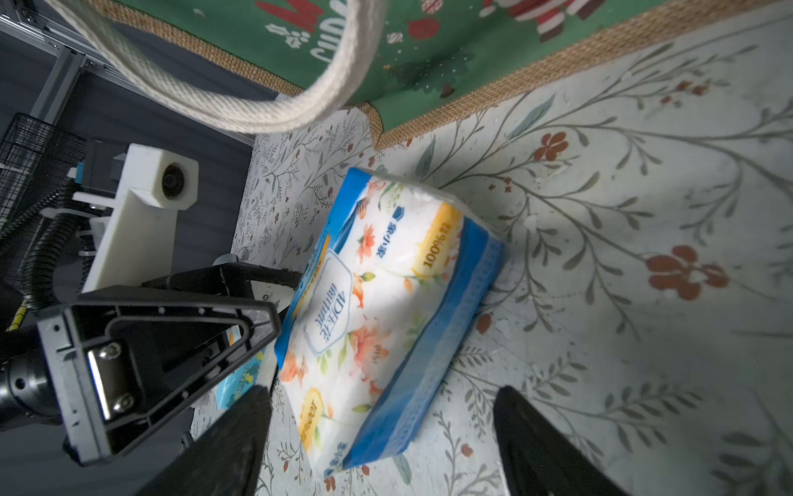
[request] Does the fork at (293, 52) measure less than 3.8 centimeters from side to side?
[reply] No fork in view.
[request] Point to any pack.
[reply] (378, 301)
